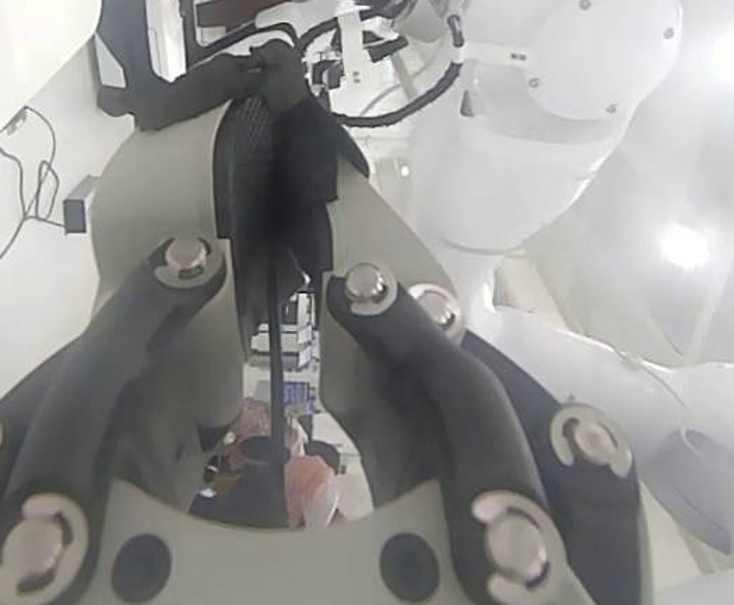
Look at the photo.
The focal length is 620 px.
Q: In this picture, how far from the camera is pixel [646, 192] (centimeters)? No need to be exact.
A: 561 cm
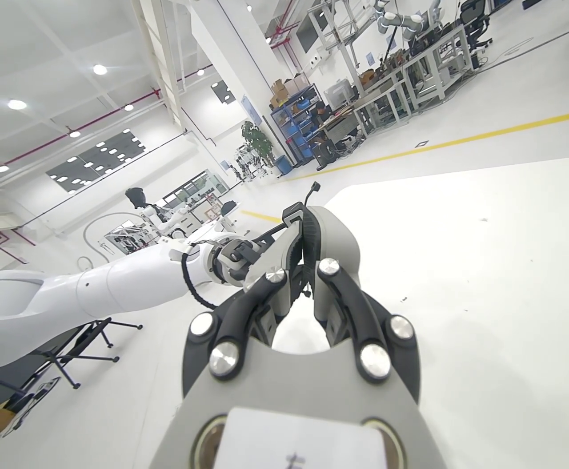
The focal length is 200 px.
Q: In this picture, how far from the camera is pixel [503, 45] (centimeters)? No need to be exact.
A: 331 cm
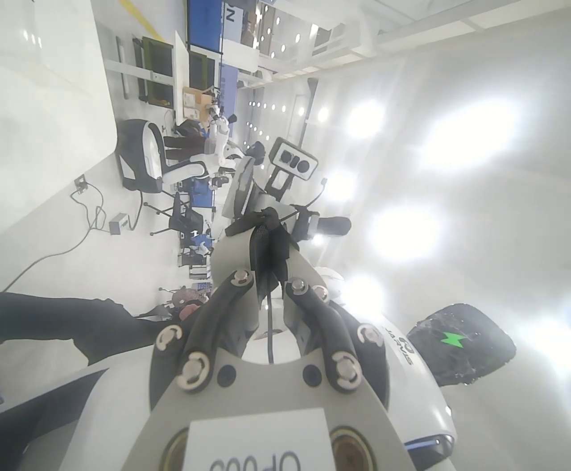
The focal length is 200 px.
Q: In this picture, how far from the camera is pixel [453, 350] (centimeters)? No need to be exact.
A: 47 cm
